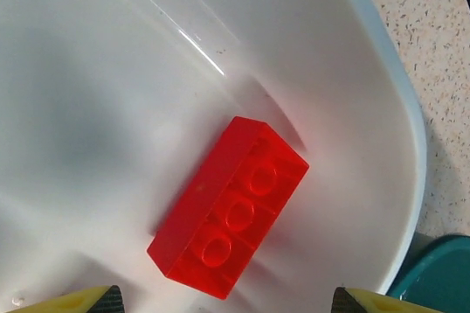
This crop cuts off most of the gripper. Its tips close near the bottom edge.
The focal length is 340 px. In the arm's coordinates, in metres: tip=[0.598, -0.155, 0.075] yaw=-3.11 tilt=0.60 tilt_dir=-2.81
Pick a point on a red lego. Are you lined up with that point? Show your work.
Red lego: at (208, 239)
Going straight down, the gripper lands at: (177, 254)
Gap right in the picture ≈ 0.012 m
Gap up in the picture ≈ 0.004 m
Picture right, in the arm's axes = (cos(yaw), sin(yaw)) = (cos(-3.11), sin(-3.11)) = (-1.000, -0.032)
Picture up, in the arm's axes = (-sin(yaw), cos(yaw)) = (0.032, -1.000)
Move = gap right * picture right + gap up * picture up = 0.012 * (-1.000, -0.032) + 0.004 * (0.032, -1.000) = (-0.012, -0.004) m
Goal = tip + move = (0.598, -0.155) + (-0.012, -0.004) = (0.586, -0.159) m
Distance to move = sqrt((-0.012)^2 + (-0.004)^2) = 0.013 m
Lined up (within 0.02 m)? 0.013 < 0.02, so yes
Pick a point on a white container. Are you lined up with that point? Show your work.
White container: at (93, 83)
Going straight down, the gripper lands at: (177, 254)
Gap right in the picture ≈ -0.017 m
Gap up in the picture ≈ 0.058 m
Picture right, in the arm's axes = (cos(yaw), sin(yaw)) = (cos(-3.11), sin(-3.11)) = (-1.000, -0.032)
Picture up, in the arm's axes = (-sin(yaw), cos(yaw)) = (0.032, -1.000)
Move = gap right * picture right + gap up * picture up = -0.017 * (-1.000, -0.032) + 0.058 * (0.032, -1.000) = (0.019, -0.057) m
Goal = tip + move = (0.598, -0.155) + (0.019, -0.057) = (0.617, -0.212) m
Distance to move = sqrt(0.019^2 + (-0.057)^2) = 0.060 m
Lined up (within 0.02 m)? 0.060 >= 0.02, so no
